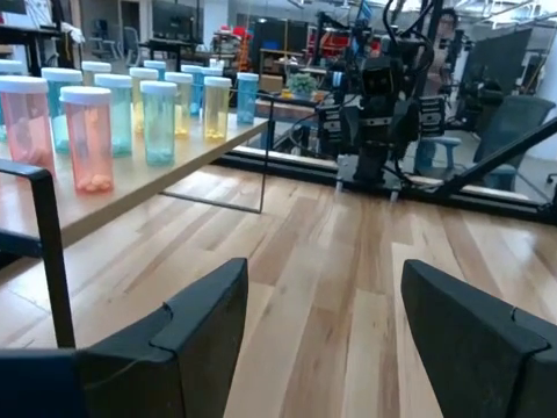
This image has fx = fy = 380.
> hey which is further back, the green plant or the pink bottle seen at (85,100)
the green plant
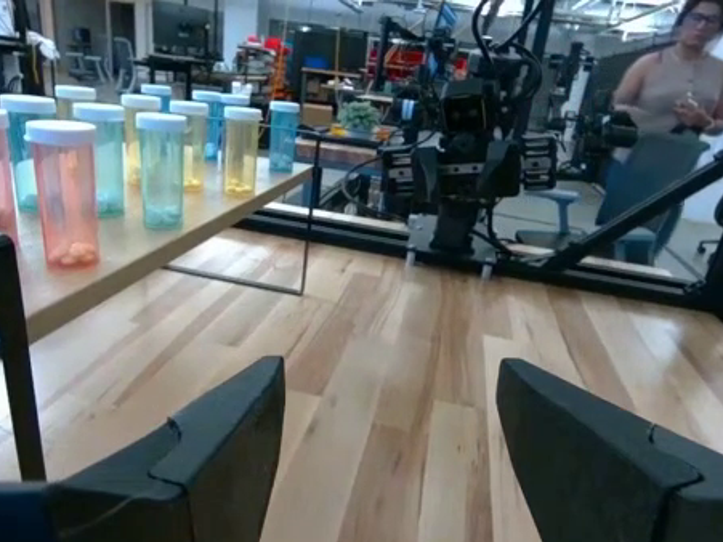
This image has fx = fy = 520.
> hey which is further back, the pink bottle seen at (60,138) or the green plant
the green plant
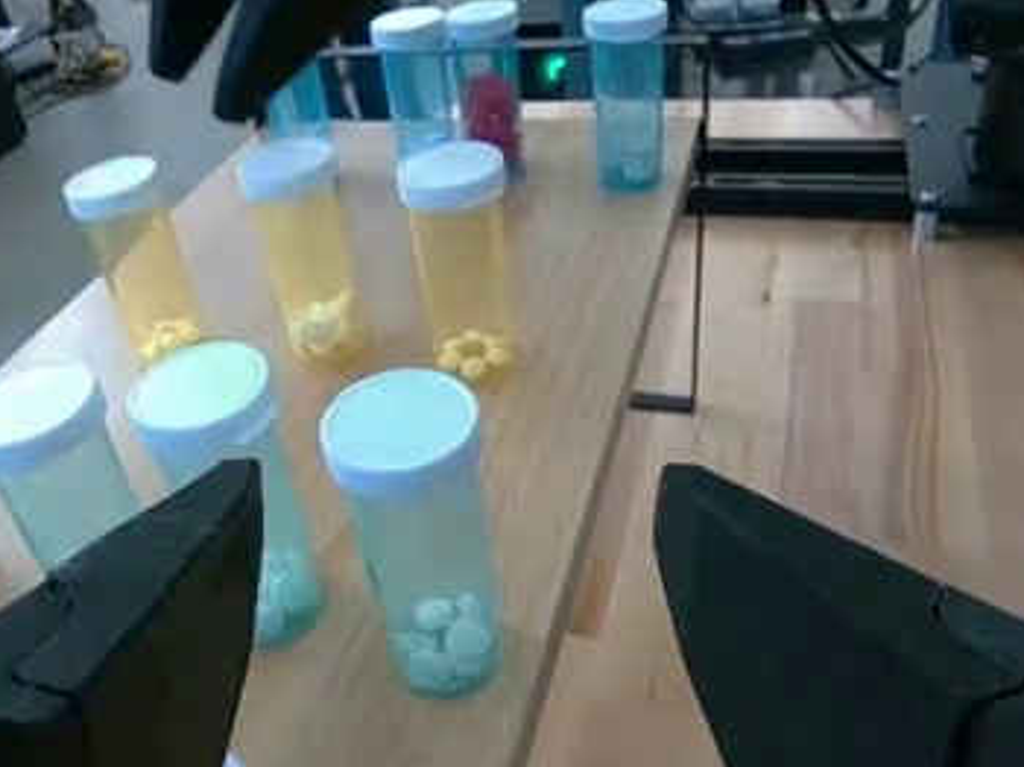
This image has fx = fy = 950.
> hey which is further back, the white cap seen at (402,425) or the yellow bottle seen at (115,203)
the yellow bottle
